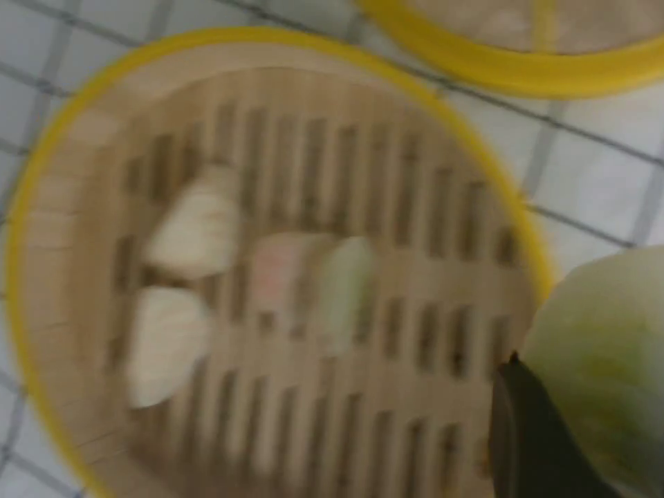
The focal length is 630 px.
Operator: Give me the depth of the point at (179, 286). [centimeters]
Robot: The point at (179, 286) sits about 28.8 centimeters away.
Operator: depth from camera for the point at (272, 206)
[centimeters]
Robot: Estimated at 28.0 centimeters.
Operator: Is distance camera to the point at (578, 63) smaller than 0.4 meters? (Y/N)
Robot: Y
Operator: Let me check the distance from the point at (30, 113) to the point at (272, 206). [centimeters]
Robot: Just about 14.9 centimeters.
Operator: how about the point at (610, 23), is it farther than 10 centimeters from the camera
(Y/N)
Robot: Y
